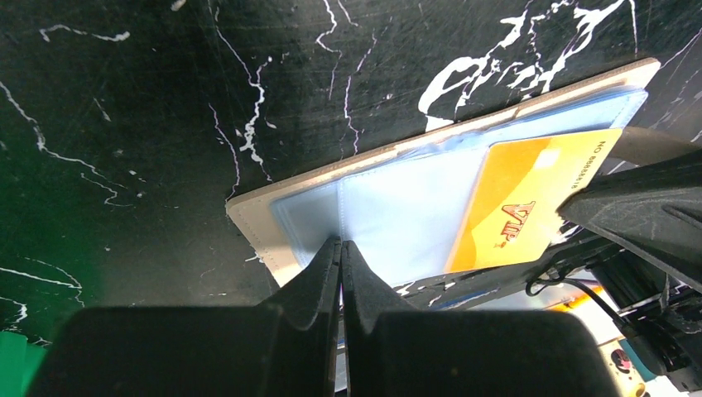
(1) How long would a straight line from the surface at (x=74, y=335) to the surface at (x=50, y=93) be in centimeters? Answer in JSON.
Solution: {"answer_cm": 5.9}
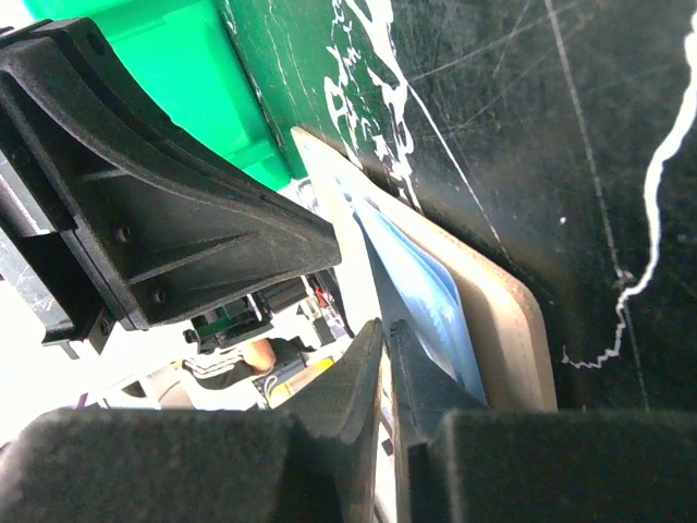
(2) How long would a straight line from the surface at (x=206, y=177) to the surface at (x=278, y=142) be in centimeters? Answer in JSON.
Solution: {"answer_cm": 12.8}
